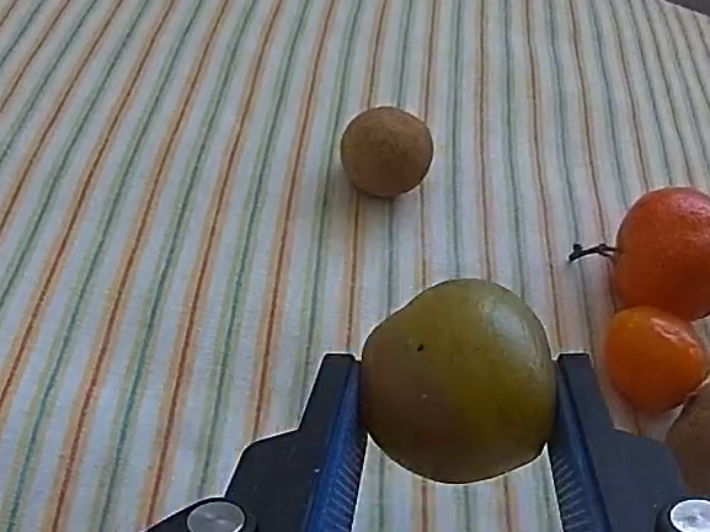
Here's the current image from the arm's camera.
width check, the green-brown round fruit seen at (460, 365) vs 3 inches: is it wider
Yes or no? no
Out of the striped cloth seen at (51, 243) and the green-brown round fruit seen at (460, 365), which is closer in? the green-brown round fruit
